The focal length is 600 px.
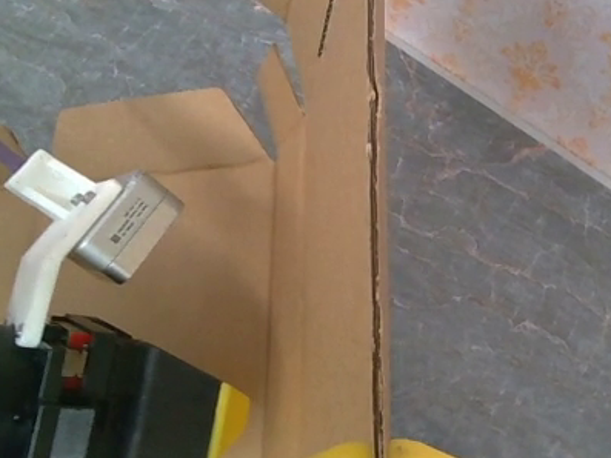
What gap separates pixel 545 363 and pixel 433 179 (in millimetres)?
168

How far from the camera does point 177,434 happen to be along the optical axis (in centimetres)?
24.6

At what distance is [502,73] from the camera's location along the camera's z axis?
20.37 inches

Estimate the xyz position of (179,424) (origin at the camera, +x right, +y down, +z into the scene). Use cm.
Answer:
(-5.0, 7.9, 24.7)

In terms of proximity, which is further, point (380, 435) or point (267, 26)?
point (267, 26)

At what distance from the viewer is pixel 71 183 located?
256mm

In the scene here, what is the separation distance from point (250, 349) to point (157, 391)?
0.455 ft

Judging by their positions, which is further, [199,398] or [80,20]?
[80,20]

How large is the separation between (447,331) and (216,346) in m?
0.157

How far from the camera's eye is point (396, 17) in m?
0.569

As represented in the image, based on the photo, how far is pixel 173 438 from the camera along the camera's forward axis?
24.5 cm

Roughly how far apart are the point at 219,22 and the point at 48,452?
44.4 centimetres

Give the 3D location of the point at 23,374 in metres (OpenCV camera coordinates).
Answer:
(-0.098, 0.052, 0.224)

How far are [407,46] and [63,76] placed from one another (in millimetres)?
297

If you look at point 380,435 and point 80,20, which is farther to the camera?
point 80,20

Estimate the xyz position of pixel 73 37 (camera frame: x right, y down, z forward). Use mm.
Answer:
(-199, -165, 552)

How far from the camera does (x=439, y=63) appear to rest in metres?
0.564

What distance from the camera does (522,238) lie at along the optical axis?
449mm

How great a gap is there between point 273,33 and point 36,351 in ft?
1.323

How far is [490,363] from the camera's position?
0.400m

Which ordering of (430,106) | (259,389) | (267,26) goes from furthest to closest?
(267,26) → (430,106) → (259,389)

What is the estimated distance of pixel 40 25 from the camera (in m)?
0.559

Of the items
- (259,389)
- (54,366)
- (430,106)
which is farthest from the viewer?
(430,106)
